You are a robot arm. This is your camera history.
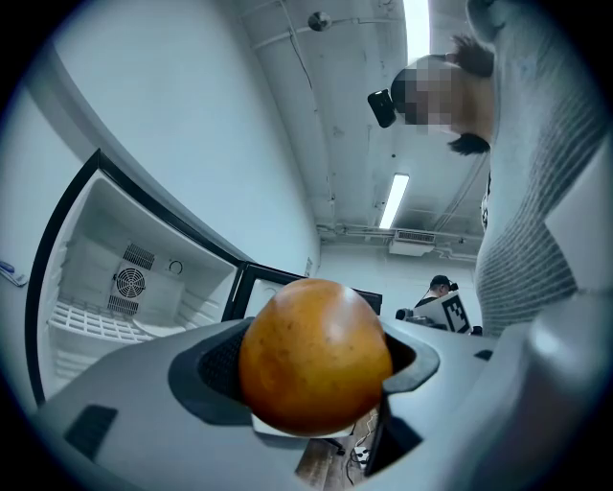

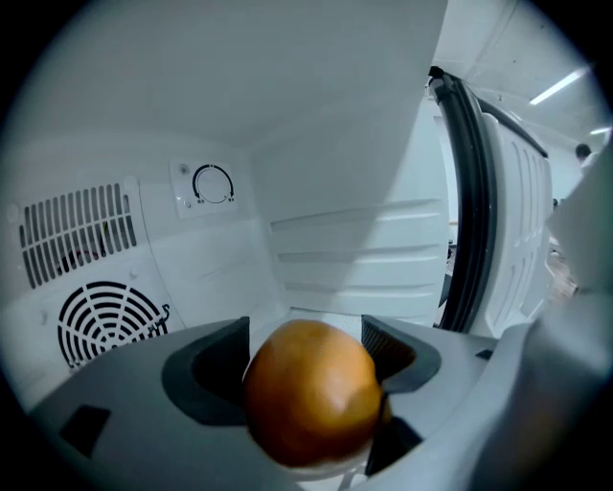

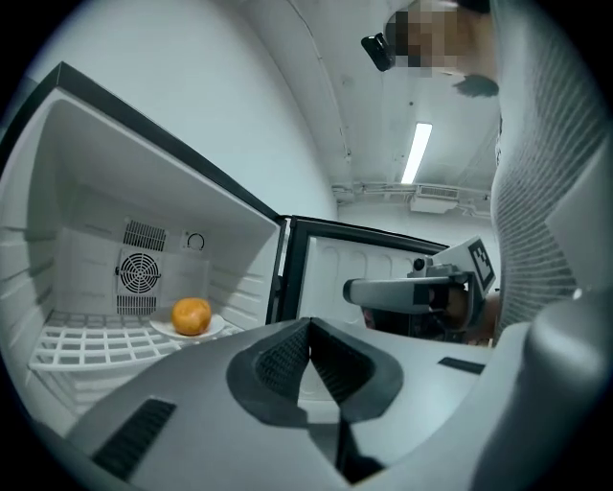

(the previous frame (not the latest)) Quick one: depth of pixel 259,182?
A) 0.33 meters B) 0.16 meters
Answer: B
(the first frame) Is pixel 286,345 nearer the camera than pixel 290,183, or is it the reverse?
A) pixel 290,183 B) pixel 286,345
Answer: B
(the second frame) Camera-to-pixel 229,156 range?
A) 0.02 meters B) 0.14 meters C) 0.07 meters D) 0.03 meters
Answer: B
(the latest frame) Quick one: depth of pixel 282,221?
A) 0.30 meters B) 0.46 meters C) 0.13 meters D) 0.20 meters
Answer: A
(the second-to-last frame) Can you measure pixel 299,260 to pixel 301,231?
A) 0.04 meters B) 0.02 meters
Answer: A
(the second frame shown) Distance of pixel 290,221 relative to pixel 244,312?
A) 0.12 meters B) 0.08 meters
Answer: A
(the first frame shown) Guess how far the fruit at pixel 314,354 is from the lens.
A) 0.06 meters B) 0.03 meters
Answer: A
